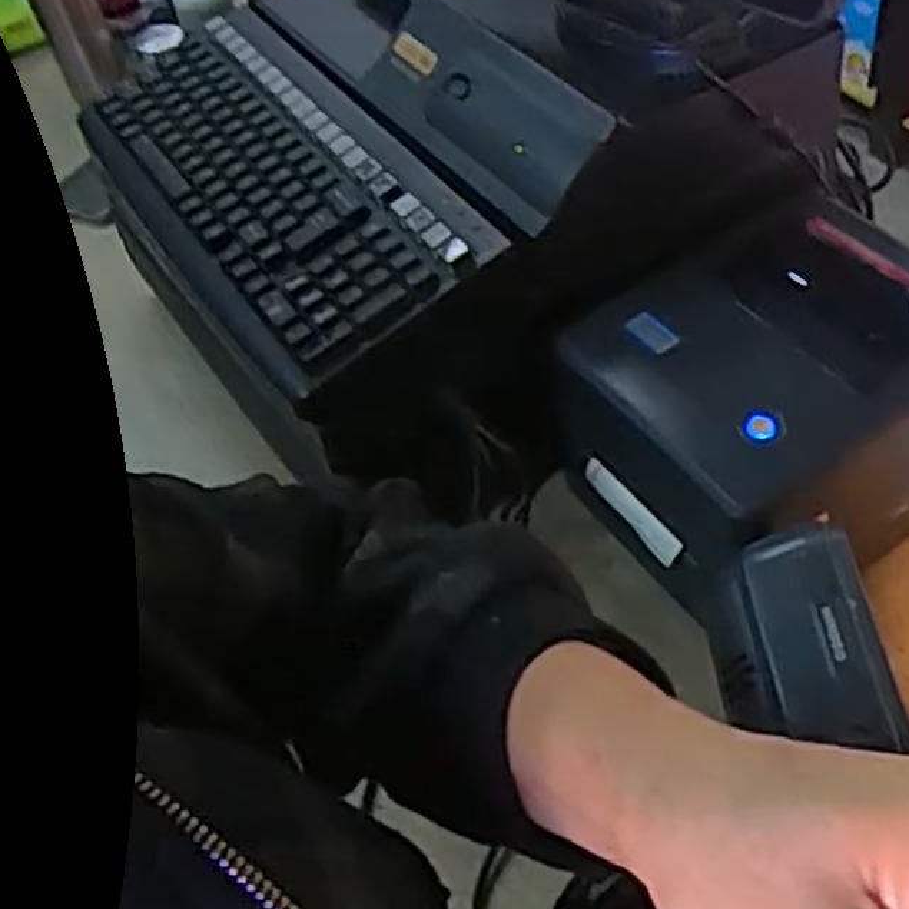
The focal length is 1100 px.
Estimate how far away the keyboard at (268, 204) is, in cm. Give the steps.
Opposite edges: (181, 44), (400, 328)
Physical span ≈ 24.1 cm
Span in the image = √((400 − 181)² + (328 − 44)²) = 359 px
Depth = focal length × physical span ÷ span in the image = 1100 × 24.1 ÷ 359 = 73.8 cm
